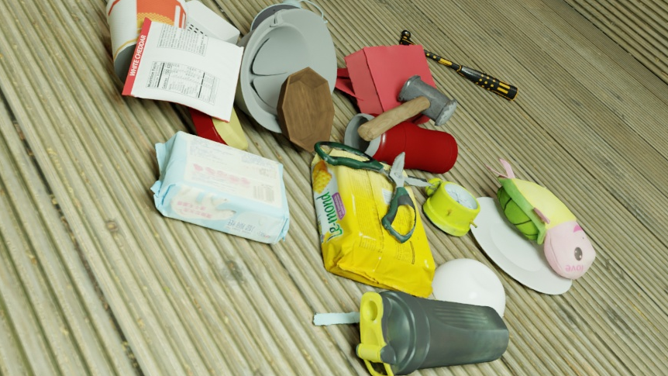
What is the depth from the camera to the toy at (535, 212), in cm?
121.2
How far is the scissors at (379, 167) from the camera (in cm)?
101.9
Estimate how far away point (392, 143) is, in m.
1.16
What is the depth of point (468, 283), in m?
0.99
